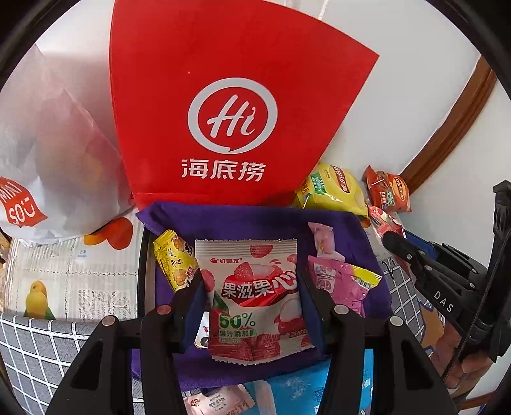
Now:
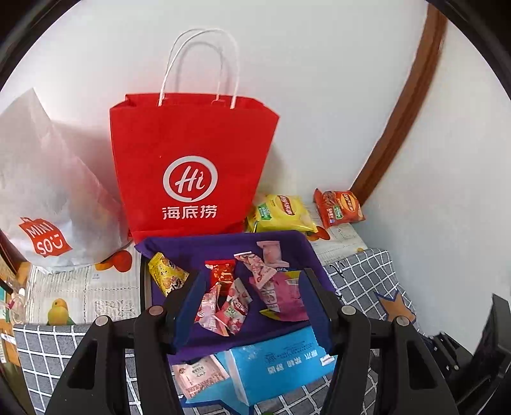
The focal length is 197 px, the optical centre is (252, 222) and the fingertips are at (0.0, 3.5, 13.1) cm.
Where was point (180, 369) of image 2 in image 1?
[192, 400]
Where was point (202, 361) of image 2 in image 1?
[224, 390]
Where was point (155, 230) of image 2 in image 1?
[167, 192]
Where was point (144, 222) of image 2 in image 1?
[152, 179]
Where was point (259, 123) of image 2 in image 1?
[353, 54]
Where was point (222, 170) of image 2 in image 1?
[285, 110]
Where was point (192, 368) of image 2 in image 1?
[209, 401]
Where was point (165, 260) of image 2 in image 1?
[178, 243]
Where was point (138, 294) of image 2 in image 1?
[136, 284]
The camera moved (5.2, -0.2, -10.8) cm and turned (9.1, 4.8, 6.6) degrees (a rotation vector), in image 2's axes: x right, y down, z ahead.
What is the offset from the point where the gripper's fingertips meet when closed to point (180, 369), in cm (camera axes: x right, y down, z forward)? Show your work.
Match in image 1: (192, 400)
Lens distortion: too large to triangulate
Depth ≈ 19.5 cm
Right of the camera ≈ -9.6 cm
Down from the camera ≈ 19.6 cm
Offset = (right, down, depth) − fingertips = (-9.6, 19.6, 19.5) − (0.0, 3.5, 13.1) = (-9.6, 16.1, 6.4) cm
Is that point where the fingertips would close? no
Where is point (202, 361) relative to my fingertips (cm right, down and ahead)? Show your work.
Match in image 1: (224, 390)
Lens distortion: too large to triangulate
Depth ≈ 22.2 cm
Right of the camera ≈ -7.0 cm
Down from the camera ≈ 19.7 cm
Offset = (right, down, depth) − fingertips = (-7.0, 19.7, 22.2) − (0.0, 3.5, 13.1) = (-7.0, 16.2, 9.1) cm
Is that point where the fingertips would close? no
